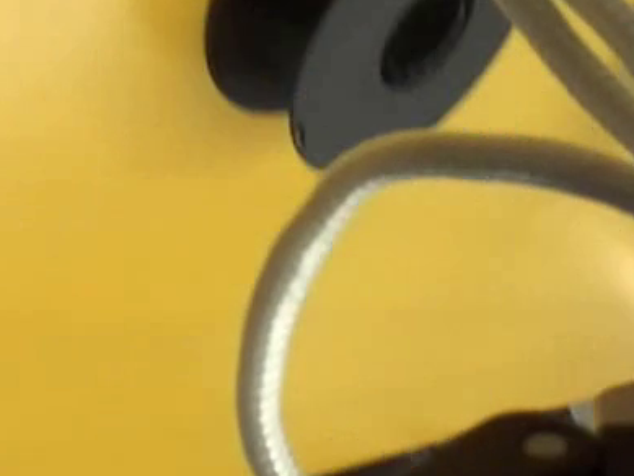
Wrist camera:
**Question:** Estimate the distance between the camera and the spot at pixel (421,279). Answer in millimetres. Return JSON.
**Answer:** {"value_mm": 1197}

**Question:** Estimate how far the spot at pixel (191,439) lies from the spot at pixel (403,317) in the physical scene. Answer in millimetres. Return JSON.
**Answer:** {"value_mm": 286}

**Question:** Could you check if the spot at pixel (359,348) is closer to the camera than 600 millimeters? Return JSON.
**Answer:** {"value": false}

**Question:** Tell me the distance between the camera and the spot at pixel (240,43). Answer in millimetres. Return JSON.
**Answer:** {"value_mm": 695}

